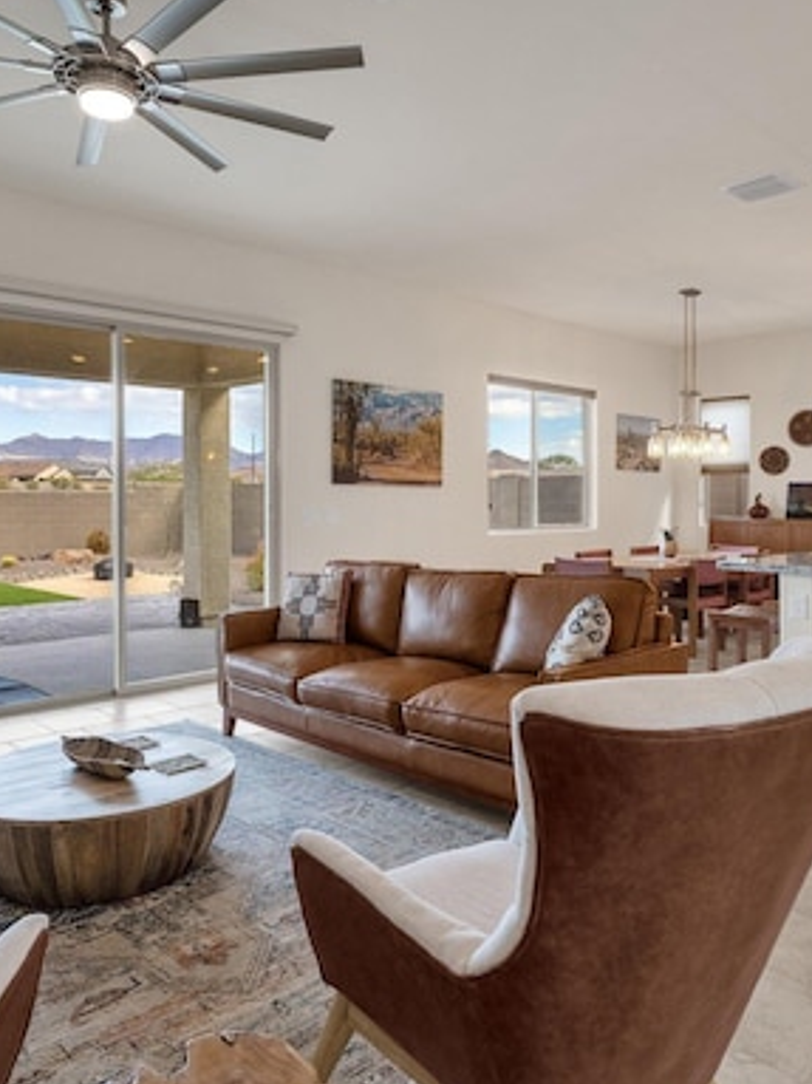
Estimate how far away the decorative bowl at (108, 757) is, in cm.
274.6
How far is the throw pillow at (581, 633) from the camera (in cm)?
334.3
